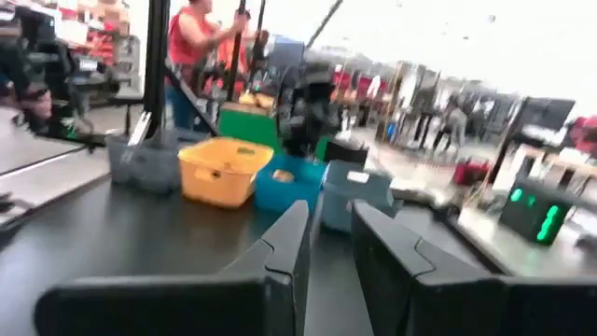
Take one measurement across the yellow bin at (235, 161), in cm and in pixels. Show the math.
Physical span: about 13.5 cm
Edges: (179, 161), (254, 178)
Span in the image = sqrt((254 - 179)^2 + (178 - 161)^2) = 77 px
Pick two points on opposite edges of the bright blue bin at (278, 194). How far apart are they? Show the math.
Physical span: about 11.7 cm
Edges: (257, 178), (319, 190)
Span in the image = sqrt((319 - 257)^2 + (190 - 178)^2) = 63 px
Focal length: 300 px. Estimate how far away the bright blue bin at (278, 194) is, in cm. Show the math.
Depth = focal length * physical span / span in the image = 300 * 11.7 / 63 = 55.7 cm
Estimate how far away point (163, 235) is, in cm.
43.0
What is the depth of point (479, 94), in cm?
439.4
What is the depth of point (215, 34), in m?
2.443
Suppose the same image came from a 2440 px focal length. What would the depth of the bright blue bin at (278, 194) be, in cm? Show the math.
Depth = focal length * physical span / span in the image = 2440 * 11.7 / 63 = 453.1 cm
